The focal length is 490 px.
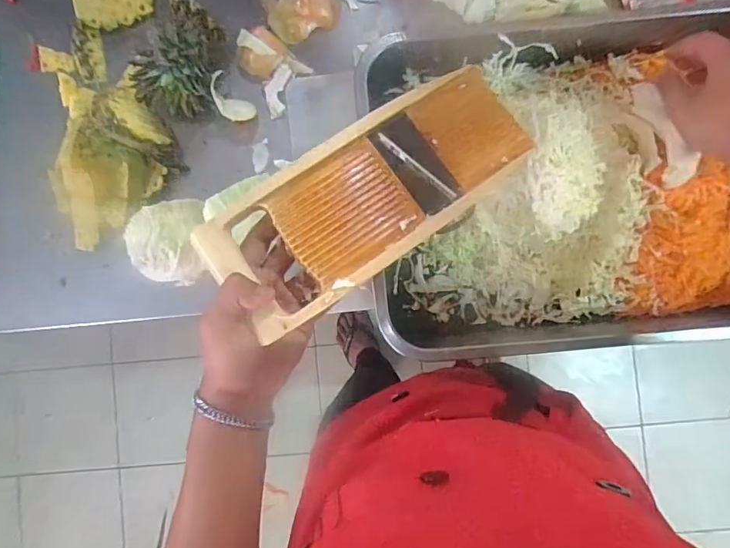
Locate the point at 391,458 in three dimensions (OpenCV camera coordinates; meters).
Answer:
(0.020, 0.140, 0.377)

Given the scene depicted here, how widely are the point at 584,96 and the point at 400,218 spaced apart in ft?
0.98

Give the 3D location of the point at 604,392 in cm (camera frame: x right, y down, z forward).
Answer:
(67.8, 33.4, 139.5)

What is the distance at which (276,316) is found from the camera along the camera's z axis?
0.37 m

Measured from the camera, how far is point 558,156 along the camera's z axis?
444 millimetres

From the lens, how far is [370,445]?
16.55 inches

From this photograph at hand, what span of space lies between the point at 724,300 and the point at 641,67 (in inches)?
10.74

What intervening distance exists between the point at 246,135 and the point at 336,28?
0.17 metres

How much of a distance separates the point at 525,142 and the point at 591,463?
0.816 ft

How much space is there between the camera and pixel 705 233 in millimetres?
520

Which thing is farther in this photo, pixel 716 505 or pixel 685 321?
pixel 716 505

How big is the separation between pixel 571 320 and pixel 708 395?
40.63 inches

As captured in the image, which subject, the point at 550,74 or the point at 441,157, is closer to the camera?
the point at 441,157

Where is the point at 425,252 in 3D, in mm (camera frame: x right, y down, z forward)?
(70, -25, 563)

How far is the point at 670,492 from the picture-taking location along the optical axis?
1.33 m

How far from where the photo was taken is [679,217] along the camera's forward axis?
20.52 inches

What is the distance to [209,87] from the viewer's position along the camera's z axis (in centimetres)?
54.9

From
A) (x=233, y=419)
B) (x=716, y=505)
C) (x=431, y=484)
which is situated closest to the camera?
(x=431, y=484)

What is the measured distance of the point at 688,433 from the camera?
1314 mm

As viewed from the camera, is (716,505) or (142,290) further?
(716,505)

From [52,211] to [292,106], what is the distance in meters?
0.32

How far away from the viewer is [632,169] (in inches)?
20.33

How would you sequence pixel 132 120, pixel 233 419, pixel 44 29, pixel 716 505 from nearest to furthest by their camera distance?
pixel 233 419 < pixel 132 120 < pixel 44 29 < pixel 716 505
